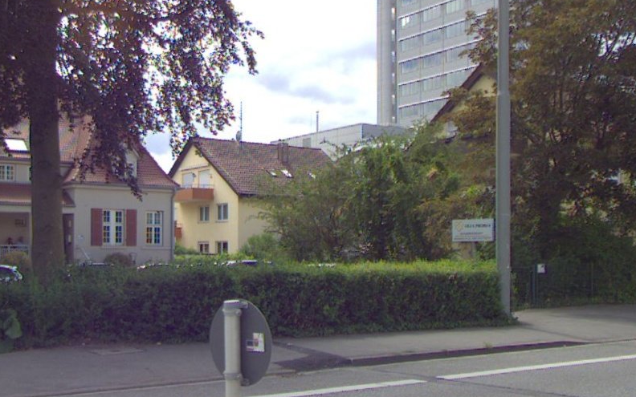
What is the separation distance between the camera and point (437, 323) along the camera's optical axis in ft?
51.1

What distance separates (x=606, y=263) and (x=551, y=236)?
5.51ft

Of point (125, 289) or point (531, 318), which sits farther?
point (531, 318)

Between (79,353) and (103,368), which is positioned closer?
(103,368)

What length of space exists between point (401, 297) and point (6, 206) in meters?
26.6

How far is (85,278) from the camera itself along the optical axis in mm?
12242

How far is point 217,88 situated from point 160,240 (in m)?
22.5

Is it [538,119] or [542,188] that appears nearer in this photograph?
[538,119]

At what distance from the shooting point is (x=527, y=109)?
22.6 metres

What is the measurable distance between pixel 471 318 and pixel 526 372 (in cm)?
627

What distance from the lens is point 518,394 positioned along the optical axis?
865 centimetres

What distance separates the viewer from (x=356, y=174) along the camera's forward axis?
34.4 m

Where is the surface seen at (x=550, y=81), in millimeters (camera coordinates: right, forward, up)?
(6281, 23552, 3109)

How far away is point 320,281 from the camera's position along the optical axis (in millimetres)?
14386

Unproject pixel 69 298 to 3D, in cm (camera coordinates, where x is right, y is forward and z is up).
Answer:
(-398, 1218, -154)

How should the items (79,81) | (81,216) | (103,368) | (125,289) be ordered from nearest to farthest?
(103,368)
(125,289)
(79,81)
(81,216)

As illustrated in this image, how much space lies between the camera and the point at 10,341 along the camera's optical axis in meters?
11.4

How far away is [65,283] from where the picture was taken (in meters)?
12.8

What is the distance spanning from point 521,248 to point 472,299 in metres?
7.65

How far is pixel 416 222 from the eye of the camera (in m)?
32.1

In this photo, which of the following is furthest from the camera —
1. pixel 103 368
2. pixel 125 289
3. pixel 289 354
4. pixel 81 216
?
pixel 81 216

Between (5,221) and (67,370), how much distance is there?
29.3 meters

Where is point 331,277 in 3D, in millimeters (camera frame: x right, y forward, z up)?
(187, 14465, -1363)
